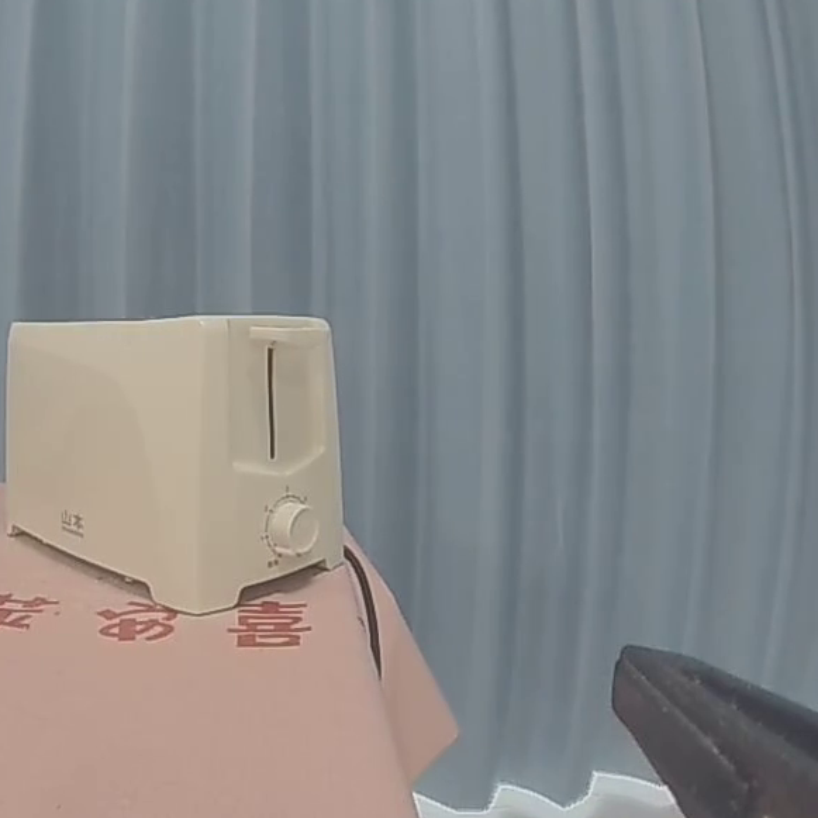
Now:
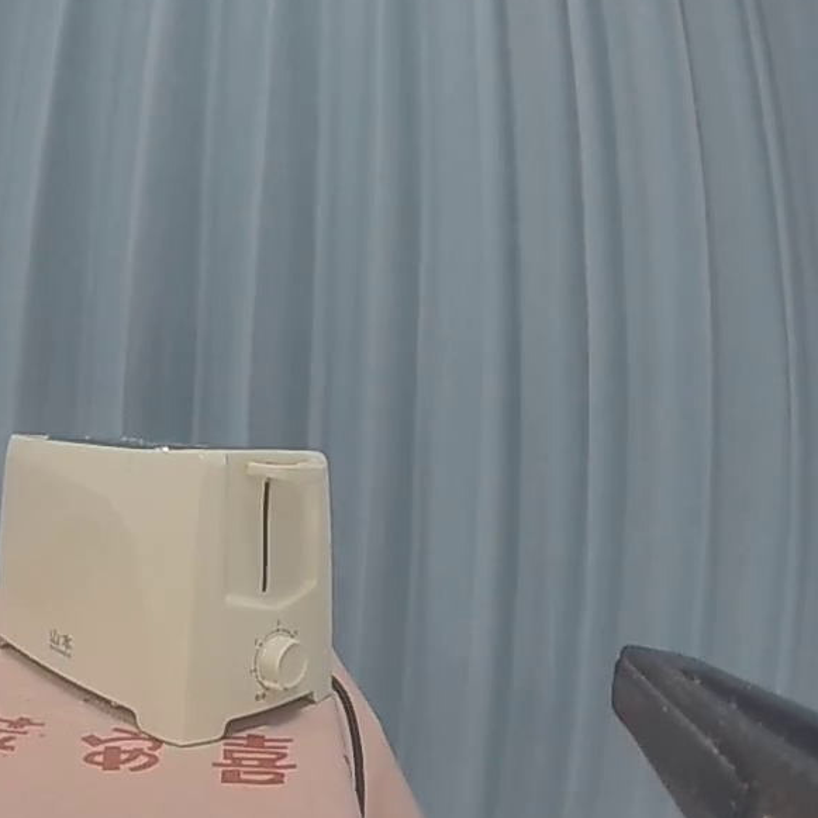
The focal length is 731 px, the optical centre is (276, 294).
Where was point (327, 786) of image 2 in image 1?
[343, 651]
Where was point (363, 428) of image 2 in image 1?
[367, 314]
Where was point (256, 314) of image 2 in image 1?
[255, 206]
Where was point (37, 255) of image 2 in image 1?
[30, 159]
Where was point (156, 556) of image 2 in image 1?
[163, 428]
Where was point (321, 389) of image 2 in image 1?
[323, 275]
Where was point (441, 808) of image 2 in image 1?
[455, 690]
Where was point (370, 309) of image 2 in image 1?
[369, 196]
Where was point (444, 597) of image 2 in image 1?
[452, 482]
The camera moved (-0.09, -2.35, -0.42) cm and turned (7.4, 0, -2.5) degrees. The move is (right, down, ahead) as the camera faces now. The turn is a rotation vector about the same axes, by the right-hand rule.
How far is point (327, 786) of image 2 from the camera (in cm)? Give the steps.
Match in image 1: (343, 651)
Lens distortion: too large to triangulate
Depth ~ 32.0 cm
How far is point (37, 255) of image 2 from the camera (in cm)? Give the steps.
Match in image 1: (30, 159)
Lens distortion: too large to triangulate
Depth ~ 122.0 cm
